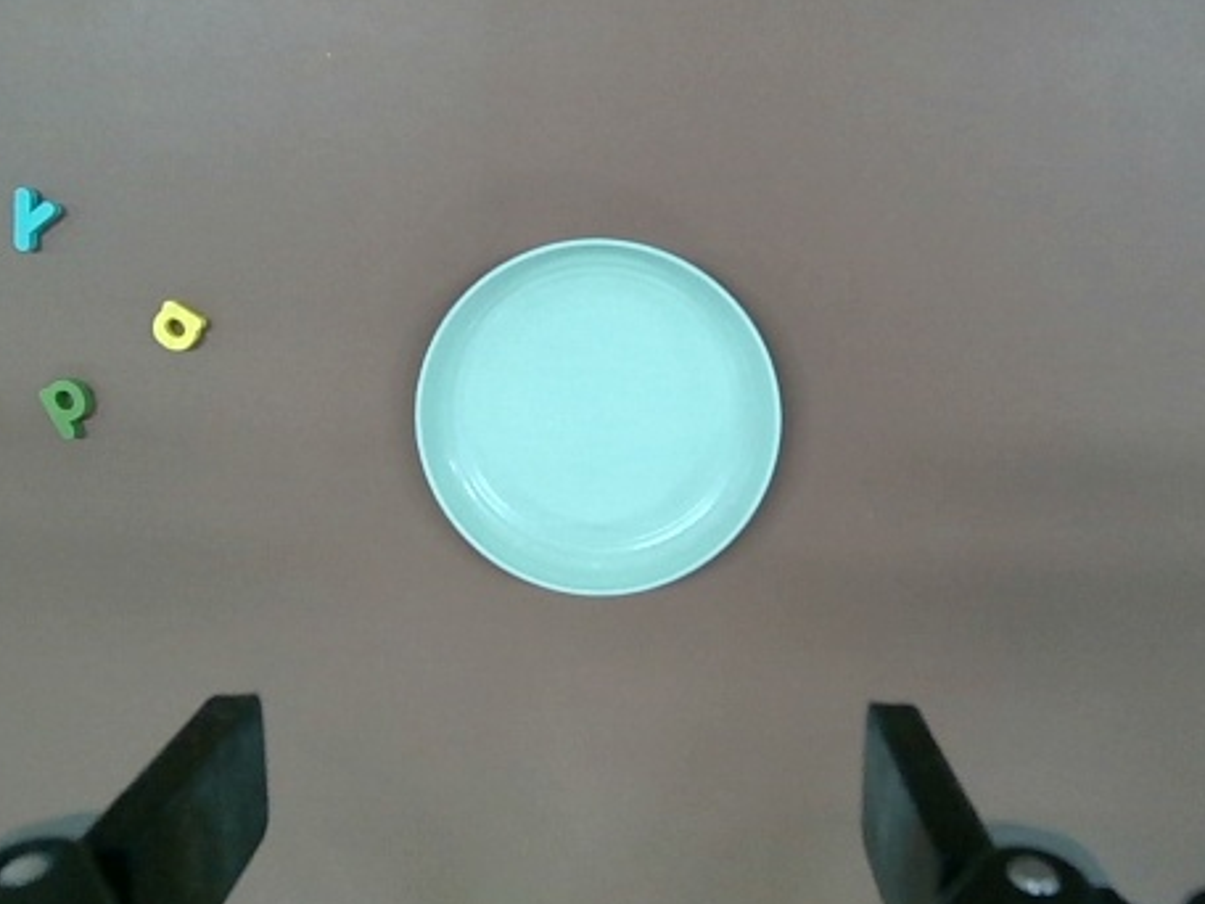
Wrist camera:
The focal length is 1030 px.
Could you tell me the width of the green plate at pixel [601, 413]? 8 inches, roughly.
